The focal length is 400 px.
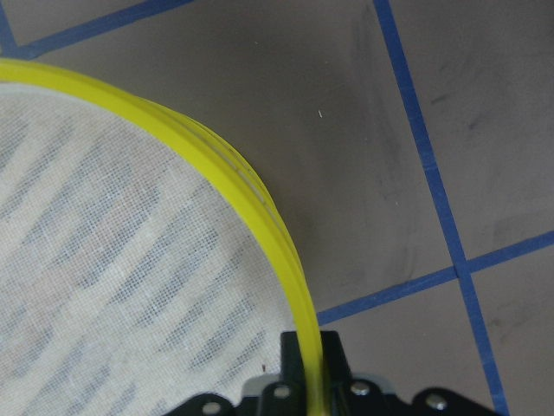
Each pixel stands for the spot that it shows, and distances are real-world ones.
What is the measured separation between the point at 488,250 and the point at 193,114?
8.99 inches

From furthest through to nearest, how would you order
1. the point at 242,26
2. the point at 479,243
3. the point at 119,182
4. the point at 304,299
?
the point at 479,243 > the point at 242,26 > the point at 119,182 > the point at 304,299

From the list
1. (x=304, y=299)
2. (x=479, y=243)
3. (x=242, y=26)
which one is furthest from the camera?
(x=479, y=243)

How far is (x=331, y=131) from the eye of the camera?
0.273 meters

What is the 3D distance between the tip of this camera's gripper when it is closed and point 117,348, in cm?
7.7

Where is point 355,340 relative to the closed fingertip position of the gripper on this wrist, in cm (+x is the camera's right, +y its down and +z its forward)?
(4.2, 3.8, 13.1)

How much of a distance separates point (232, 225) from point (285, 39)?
0.165 metres

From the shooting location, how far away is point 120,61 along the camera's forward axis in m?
0.264

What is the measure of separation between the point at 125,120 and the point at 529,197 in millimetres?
271

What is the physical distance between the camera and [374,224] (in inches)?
11.09

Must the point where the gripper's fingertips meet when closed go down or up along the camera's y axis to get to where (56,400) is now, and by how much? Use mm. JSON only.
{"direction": "down", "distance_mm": 19}

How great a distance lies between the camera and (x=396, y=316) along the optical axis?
290 mm

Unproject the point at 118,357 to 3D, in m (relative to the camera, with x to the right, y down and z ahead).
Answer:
(-0.066, 0.061, 0.161)

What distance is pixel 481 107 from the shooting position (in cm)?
27.4

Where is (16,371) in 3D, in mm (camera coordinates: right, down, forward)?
(-107, 67, 160)

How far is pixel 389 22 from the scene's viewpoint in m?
0.266

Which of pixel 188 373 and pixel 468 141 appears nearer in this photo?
pixel 188 373

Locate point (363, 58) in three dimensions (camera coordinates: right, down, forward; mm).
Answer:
(54, -98, 268)

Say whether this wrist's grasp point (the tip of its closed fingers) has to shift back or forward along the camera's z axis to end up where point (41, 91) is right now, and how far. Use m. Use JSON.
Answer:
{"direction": "back", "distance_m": 0.020}

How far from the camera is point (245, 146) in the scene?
10.75 inches

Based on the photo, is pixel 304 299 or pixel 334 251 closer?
pixel 304 299

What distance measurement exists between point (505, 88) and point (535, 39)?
3.8 centimetres

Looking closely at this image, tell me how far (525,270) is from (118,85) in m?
0.313

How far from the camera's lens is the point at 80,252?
155 millimetres

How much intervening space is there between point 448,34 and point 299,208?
15.4 cm

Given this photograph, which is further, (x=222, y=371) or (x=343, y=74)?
(x=343, y=74)

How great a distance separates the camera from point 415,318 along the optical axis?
0.290 meters
